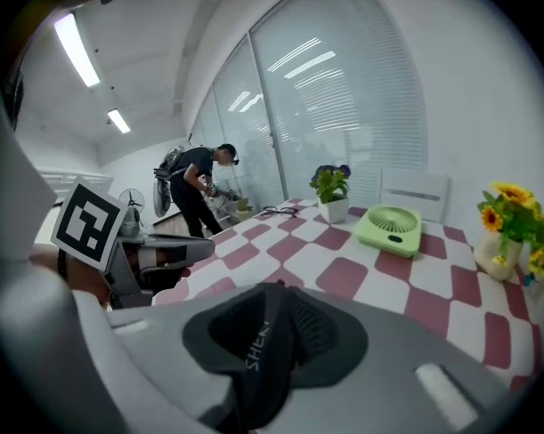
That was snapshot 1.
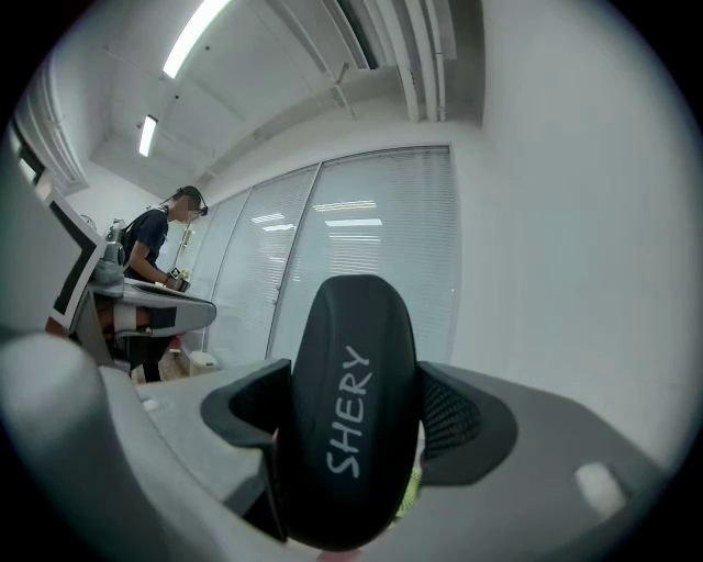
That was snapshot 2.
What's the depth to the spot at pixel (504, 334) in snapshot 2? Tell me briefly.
55.5 centimeters.
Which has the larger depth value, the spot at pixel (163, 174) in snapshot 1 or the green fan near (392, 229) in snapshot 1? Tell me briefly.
That would be the spot at pixel (163, 174) in snapshot 1.
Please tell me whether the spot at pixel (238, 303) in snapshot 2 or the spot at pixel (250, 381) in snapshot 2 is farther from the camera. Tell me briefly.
That would be the spot at pixel (238, 303) in snapshot 2.
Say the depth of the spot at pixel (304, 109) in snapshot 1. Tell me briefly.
Close to 77.2 centimeters.
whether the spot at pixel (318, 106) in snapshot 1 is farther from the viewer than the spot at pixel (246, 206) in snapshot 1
Nope.
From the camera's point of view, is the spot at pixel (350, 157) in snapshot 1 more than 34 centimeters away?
Yep.
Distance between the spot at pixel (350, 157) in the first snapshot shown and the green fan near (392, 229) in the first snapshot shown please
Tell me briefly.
Around 65.6 centimeters.
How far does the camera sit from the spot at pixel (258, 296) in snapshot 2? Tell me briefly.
That's 115.2 centimeters.
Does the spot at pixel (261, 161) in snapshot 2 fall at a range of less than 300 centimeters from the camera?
Yep.
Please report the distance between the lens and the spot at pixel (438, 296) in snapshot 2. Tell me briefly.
Approximately 72.8 centimeters.
